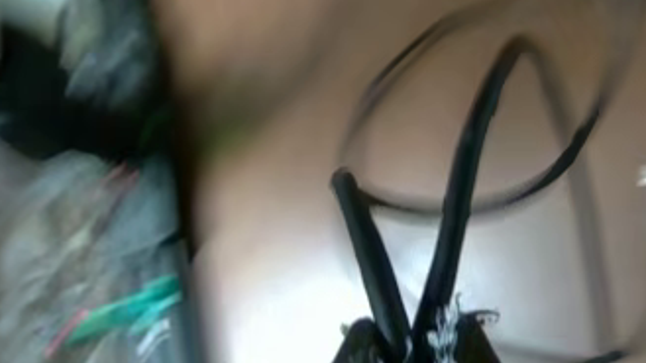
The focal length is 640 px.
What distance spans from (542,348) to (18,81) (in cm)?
35.3

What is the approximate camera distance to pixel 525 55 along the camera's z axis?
0.387m

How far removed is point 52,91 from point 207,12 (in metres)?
0.153

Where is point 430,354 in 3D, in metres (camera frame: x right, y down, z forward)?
(0.015, 0.023, 0.085)

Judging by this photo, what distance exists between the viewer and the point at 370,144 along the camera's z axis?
1.426 feet

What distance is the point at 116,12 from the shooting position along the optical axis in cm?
56.0

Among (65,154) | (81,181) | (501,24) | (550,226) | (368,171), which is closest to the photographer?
(550,226)

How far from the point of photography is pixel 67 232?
1.748 feet

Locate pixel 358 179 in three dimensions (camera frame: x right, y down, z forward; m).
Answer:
(0.025, -0.002, 0.433)

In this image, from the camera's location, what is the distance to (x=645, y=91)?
1.127 feet

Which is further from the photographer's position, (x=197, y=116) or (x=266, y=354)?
(x=197, y=116)

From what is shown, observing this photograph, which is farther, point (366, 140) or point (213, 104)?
point (213, 104)

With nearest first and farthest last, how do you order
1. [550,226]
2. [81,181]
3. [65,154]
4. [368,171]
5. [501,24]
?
[550,226]
[501,24]
[368,171]
[65,154]
[81,181]

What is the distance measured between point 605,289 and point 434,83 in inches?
6.66

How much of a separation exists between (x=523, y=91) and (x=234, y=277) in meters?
0.241

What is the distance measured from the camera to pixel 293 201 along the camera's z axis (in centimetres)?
45.8

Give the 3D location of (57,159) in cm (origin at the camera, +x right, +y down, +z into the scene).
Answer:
(-18.0, -1.6, 46.4)

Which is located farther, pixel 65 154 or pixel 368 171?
pixel 65 154

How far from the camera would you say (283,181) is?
18.36 inches

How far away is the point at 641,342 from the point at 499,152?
0.134m

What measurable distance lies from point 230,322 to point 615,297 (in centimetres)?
26.2

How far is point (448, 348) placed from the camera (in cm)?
8.3

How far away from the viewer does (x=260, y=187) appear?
47.7 centimetres
